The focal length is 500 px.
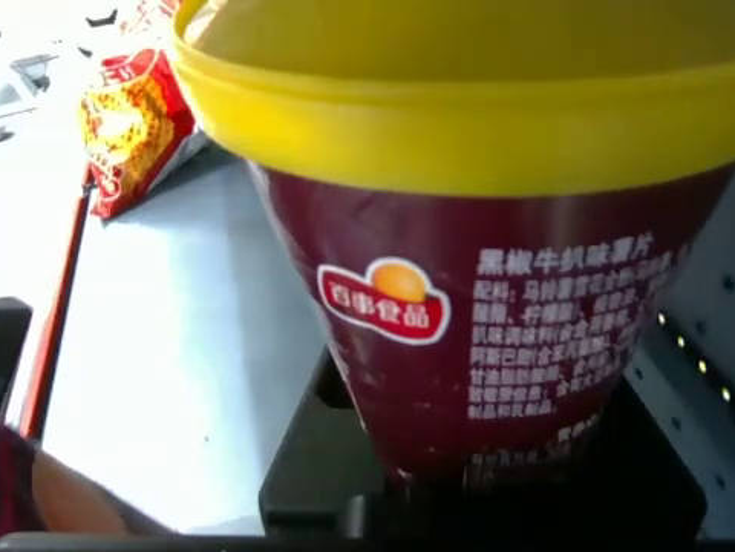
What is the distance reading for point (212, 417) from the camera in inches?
10.12

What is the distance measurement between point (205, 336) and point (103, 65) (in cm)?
24.0

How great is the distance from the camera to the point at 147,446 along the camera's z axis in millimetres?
252

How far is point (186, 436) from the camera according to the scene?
25.2 cm

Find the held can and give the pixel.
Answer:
(504, 262)

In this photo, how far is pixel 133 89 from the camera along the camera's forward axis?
40.0 cm

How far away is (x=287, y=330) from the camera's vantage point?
285 millimetres

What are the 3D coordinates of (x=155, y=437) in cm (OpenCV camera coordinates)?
(-10.2, 7.9, 25.4)

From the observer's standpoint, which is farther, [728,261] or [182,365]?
[182,365]

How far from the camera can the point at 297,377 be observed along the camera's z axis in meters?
0.263

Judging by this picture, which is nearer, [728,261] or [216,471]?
[728,261]

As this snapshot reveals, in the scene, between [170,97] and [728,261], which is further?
[170,97]

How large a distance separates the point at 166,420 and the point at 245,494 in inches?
2.39

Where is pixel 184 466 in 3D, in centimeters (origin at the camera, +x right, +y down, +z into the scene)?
(-8.4, 8.9, 24.2)

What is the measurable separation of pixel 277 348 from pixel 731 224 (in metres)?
0.215

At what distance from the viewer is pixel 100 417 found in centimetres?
26.7

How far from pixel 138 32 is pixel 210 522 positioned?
35.5 centimetres

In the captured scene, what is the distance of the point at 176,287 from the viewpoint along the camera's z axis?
32.2 cm
